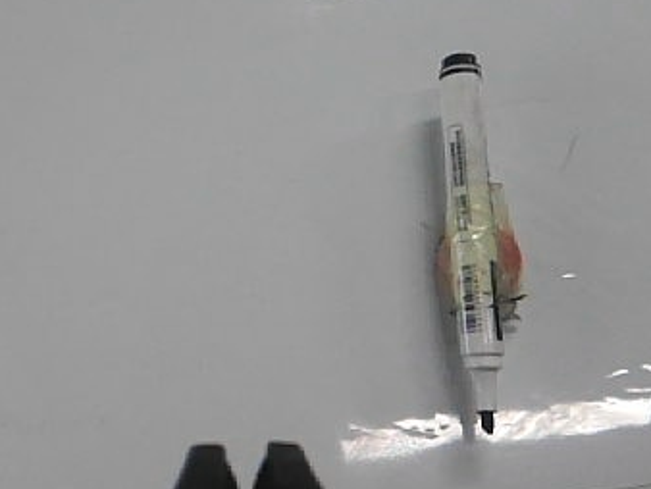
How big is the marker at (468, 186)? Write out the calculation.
Actual size ≈ 13.2 cm
Endpoints: (462, 54), (481, 423)
Size in pixels = √((481 - 462)² + (423 - 54)²) = 369 px
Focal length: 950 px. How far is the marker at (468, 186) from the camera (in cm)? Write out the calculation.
Depth = focal length · actual size / size in pixels = 950 · 13.2 / 369 = 34.0 cm
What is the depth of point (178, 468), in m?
0.34
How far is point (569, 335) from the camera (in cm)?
34.4
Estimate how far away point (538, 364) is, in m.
0.34
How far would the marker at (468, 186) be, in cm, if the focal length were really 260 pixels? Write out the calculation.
Depth = focal length · actual size / size in pixels = 260 · 13.2 / 369 = 9.3 cm
